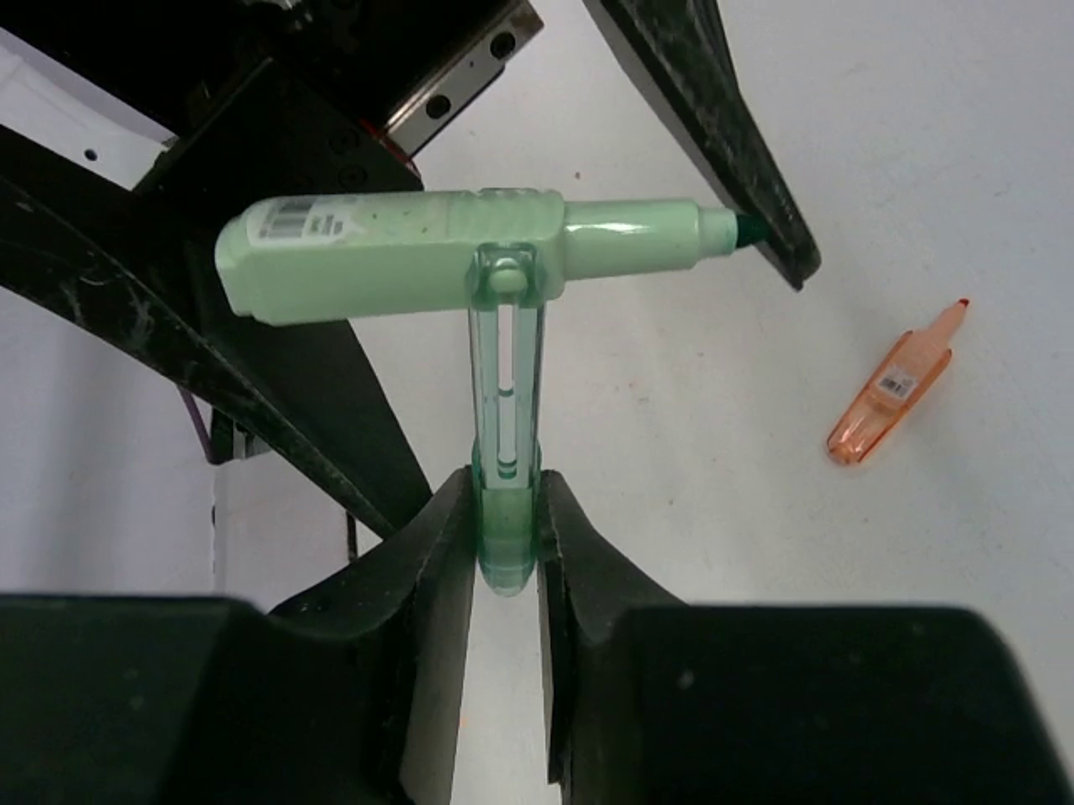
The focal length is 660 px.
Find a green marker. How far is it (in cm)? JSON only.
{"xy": [490, 252], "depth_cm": 8.9}
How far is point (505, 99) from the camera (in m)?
0.561
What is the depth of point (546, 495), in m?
0.126
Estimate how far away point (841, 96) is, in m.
0.449
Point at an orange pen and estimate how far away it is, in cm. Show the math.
Position in the image: (918, 356)
Edge pixels: (881, 364), (921, 396)
Span in the image = √((921 − 881)² + (396 − 364)²) = 51 px
True span ≈ 2.6 cm
Depth = focal length × true span ÷ span in the image = 660 × 2.6 ÷ 51 = 33.6 cm
